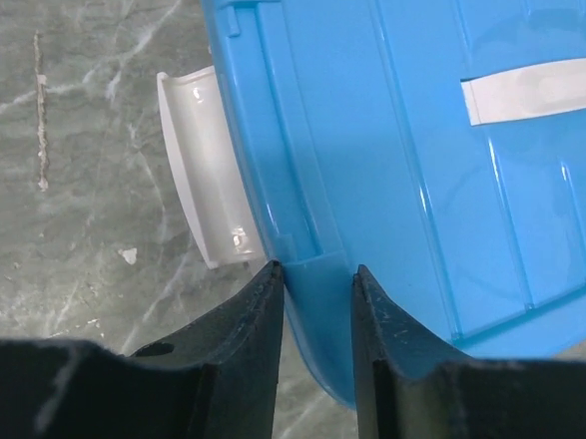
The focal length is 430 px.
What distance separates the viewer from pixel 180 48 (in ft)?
1.070

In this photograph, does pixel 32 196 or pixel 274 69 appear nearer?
pixel 274 69

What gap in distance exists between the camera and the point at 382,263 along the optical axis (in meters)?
0.163

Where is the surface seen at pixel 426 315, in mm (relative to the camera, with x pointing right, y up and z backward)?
(54, -39, -169)

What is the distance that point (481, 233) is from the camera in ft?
0.588

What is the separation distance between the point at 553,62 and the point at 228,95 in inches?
6.30

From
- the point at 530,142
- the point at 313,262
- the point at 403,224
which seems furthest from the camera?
the point at 530,142

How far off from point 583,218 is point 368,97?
12.7 cm

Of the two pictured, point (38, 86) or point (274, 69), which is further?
point (38, 86)

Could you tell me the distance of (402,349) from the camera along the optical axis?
76mm

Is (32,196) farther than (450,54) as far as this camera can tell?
Yes

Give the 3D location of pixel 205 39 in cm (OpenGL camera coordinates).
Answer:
(-6.5, 13.6, -33.2)

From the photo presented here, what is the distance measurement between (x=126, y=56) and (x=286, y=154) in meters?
0.220

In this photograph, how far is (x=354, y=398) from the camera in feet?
0.492

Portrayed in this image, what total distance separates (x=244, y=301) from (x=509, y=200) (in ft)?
0.451

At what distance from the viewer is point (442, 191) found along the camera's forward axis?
0.573 ft

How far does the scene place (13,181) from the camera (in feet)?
0.942

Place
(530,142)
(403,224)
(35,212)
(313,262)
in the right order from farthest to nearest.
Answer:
(35,212) > (530,142) > (403,224) > (313,262)

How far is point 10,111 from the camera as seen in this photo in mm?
290

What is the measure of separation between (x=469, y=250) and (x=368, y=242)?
0.161 ft

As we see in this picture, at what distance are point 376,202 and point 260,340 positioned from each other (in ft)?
0.285

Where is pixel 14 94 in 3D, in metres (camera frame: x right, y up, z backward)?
(-0.176, 0.079, -0.291)

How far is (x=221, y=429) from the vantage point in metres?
0.066
